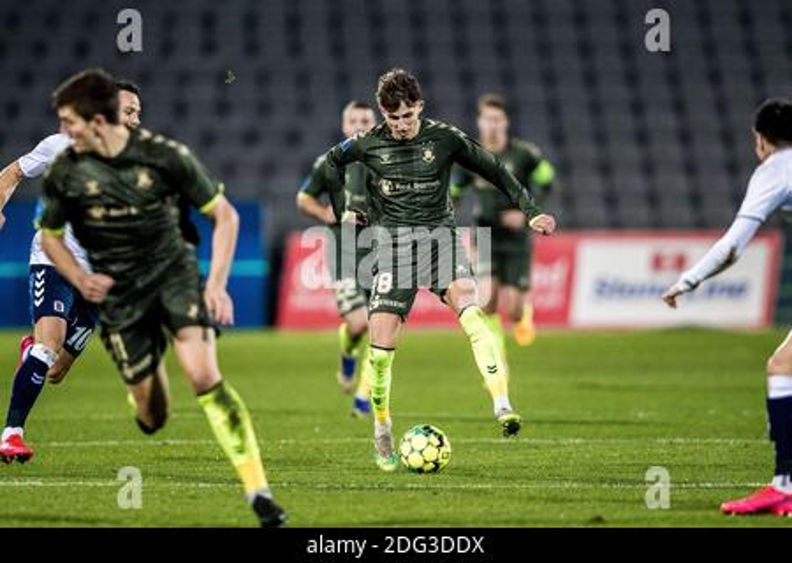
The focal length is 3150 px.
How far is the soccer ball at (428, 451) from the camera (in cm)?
1895.3
